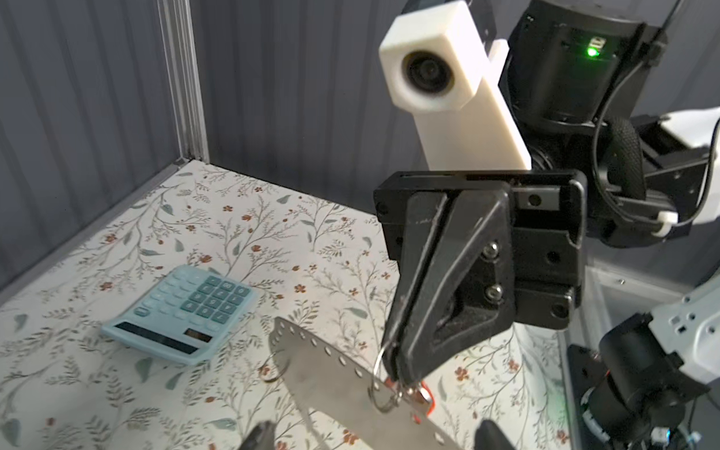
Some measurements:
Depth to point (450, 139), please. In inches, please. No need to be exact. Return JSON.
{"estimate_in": 8}
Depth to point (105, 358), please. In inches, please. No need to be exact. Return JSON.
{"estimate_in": 18}
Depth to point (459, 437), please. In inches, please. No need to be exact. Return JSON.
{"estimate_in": 17}
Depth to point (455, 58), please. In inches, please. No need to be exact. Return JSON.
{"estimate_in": 5}
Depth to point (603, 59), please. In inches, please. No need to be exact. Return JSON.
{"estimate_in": 8}
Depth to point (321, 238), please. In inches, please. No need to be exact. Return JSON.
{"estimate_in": 26}
